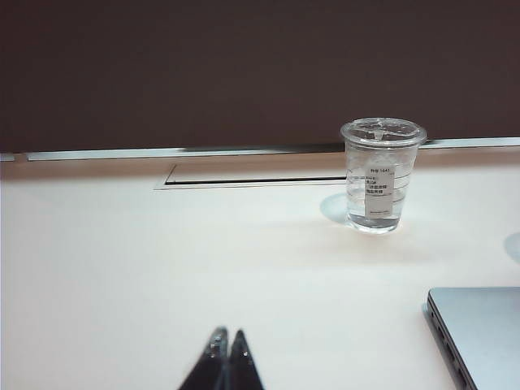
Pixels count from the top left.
[INFO] axial distance tip to the laptop at 475,320 (inches): 5.9
[INFO] end effector lateral offset to the laptop at 475,320 (inches; use signs: + is right): 7.0
